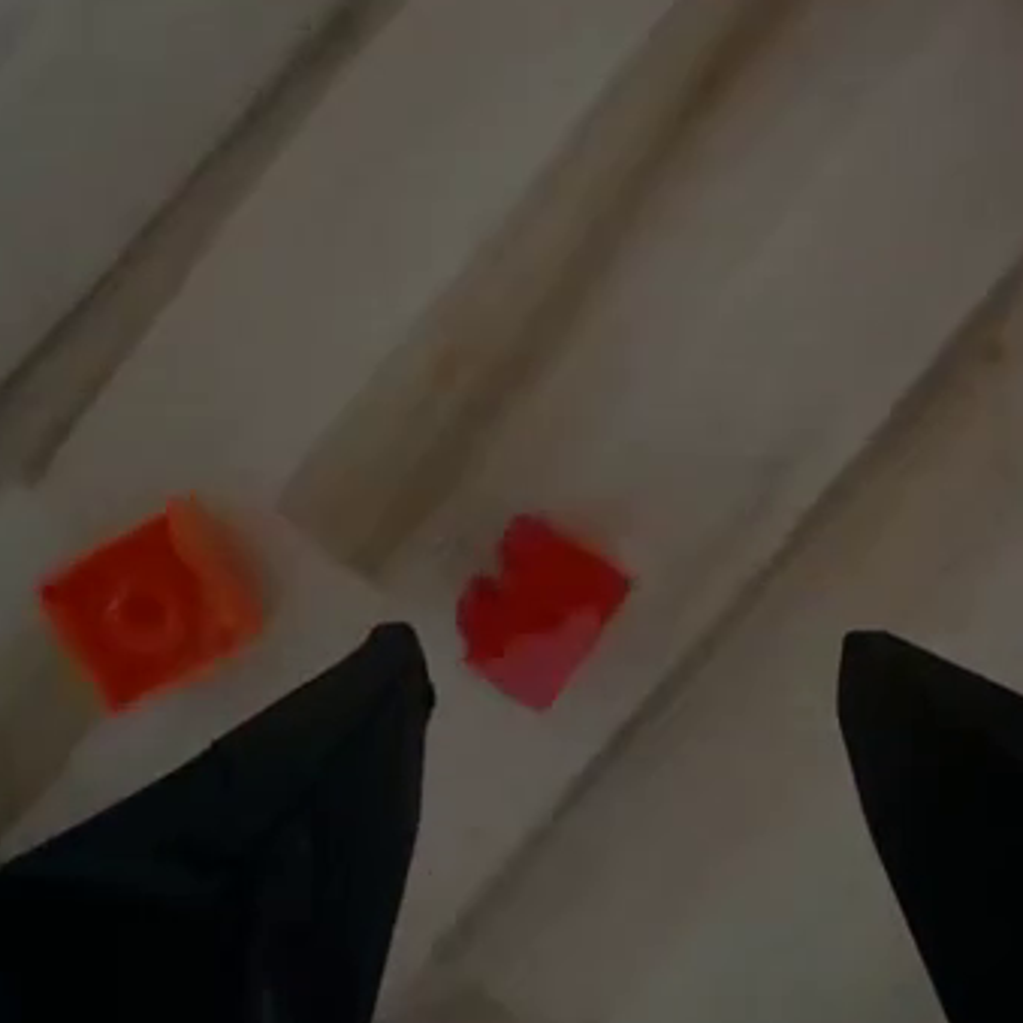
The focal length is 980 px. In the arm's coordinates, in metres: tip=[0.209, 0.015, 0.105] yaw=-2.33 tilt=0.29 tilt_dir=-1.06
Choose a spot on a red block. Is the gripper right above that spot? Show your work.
Red block: at (544, 605)
Spot straight below the gripper: (576, 579)
Offset right in the picture ~ -0.006 m
Offset up in the picture ~ -0.004 m
Picture right, in the arm's axes = (cos(yaw), sin(yaw)) = (cos(-2.33), sin(-2.33)) = (-0.688, -0.725)
Picture up, in the arm's axes = (-sin(yaw), cos(yaw)) = (0.725, -0.688)
Move = offset right * picture right + offset up * picture up = -0.006 * (-0.688, -0.725) + (-0.004) * (0.725, -0.688) = (0.001, 0.007) m
Target = tip + move = (0.209, 0.015) + (0.001, 0.007) = (0.210, 0.022) m
Distance to move = sqrt(0.001**2 + 0.007**2) = 0.007 m
Lined up (within 0.02 m)? 0.007 < 0.02, so yes
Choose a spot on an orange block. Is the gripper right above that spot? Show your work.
Orange block: at (152, 599)
Spot straight below the gripper: (576, 579)
Offset right in the picture ~ -0.082 m
Offset up in the picture ~ -0.004 m
Picture right, in the arm's axes = (cos(yaw), sin(yaw)) = (cos(-2.33), sin(-2.33)) = (-0.688, -0.725)
Picture up, in the arm's axes = (-sin(yaw), cos(yaw)) = (0.725, -0.688)
Move = offset right * picture right + offset up * picture up = -0.082 * (-0.688, -0.725) + (-0.004) * (0.725, -0.688) = (0.054, 0.062) m
Target = tip + move = (0.209, 0.015) + (0.054, 0.062) = (0.263, 0.077) m
Distance to move = sqrt(0.054**2 + 0.062**2) = 0.082 m
Lined up (within 0.02 m)? 0.082 >= 0.02, so no
